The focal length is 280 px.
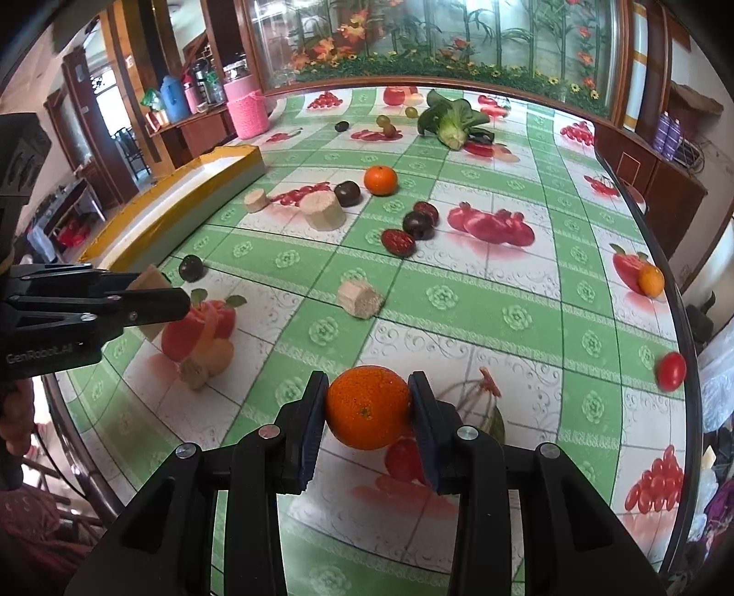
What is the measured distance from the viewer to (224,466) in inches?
2.46

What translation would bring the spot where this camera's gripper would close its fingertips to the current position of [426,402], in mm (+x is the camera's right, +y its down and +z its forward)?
(20, -4, -39)

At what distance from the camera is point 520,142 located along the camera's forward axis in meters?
0.374

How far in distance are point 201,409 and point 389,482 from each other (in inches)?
5.18

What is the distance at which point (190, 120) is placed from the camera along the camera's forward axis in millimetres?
1179

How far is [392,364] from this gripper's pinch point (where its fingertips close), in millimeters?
44

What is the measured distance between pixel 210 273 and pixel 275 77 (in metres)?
1.504

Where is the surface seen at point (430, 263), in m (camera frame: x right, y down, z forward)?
(0.052, -0.034, 0.219)

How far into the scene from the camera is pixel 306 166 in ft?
1.156

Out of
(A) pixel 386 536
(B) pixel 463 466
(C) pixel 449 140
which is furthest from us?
(C) pixel 449 140

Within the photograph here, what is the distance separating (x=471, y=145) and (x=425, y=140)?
0.074 meters

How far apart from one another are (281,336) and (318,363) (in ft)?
0.117

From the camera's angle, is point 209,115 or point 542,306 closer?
point 542,306

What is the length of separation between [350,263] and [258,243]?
10.1cm

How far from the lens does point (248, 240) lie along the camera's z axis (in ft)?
0.867

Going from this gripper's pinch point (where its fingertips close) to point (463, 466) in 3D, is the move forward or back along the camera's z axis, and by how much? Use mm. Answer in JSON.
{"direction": "back", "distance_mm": 65}

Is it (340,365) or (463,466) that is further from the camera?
(340,365)

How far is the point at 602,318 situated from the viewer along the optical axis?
16.8cm

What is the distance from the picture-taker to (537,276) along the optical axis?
20.0 cm

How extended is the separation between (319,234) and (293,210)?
58 mm

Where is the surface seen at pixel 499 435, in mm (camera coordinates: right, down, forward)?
(76, 74, 135)

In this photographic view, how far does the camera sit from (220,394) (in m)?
0.167

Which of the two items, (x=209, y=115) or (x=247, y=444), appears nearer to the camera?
(x=247, y=444)

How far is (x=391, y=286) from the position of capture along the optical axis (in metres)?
0.209

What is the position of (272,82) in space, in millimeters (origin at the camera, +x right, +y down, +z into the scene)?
(-500, -1214, 1116)

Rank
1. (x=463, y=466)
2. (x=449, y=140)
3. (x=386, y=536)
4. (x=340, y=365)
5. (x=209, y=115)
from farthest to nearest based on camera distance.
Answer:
(x=209, y=115)
(x=449, y=140)
(x=340, y=365)
(x=386, y=536)
(x=463, y=466)

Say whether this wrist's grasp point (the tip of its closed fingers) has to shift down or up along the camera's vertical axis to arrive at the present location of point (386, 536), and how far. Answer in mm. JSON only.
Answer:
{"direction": "down", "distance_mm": 83}
